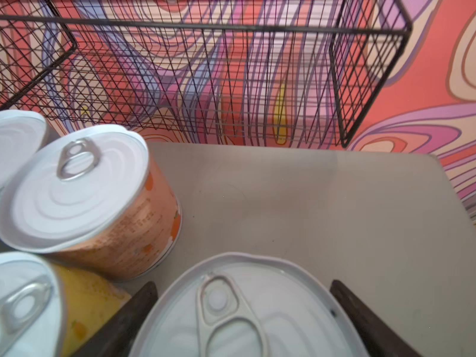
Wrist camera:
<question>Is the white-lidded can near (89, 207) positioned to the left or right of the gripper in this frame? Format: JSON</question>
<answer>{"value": "left"}</answer>
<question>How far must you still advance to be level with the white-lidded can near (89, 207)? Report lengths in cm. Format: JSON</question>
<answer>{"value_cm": 2.0}</answer>
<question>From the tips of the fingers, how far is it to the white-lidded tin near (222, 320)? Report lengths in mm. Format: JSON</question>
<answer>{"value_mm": 32}</answer>
